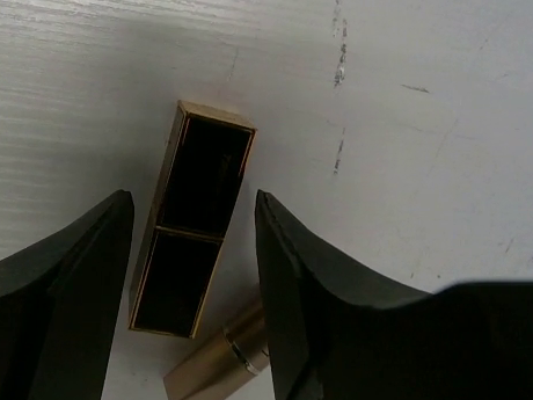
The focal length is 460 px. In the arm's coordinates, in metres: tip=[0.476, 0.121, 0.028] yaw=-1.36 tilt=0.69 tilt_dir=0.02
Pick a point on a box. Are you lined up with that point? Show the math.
Box: pixel (210, 140)
Where the gripper would land if lowered straight down: (193, 203)
Offset right in the picture ≈ 0.004 m
Offset up in the picture ≈ 0.023 m
Picture right, in the arm's axes = (cos(yaw), sin(yaw)) = (cos(-1.36), sin(-1.36)) = (0.209, -0.978)
Picture up, in the arm's axes = (-sin(yaw), cos(yaw)) = (0.978, 0.209)
Move = offset right * picture right + offset up * picture up = 0.004 * (0.209, -0.978) + 0.023 * (0.978, 0.209) = (0.023, 0.001) m
Goal = tip + move = (0.476, 0.121) + (0.023, 0.001) = (0.499, 0.122) m
Distance to move = sqrt(0.023^2 + 0.001^2) = 0.023 m
Lined up (within 0.02 m)? 0.023 >= 0.02, so no
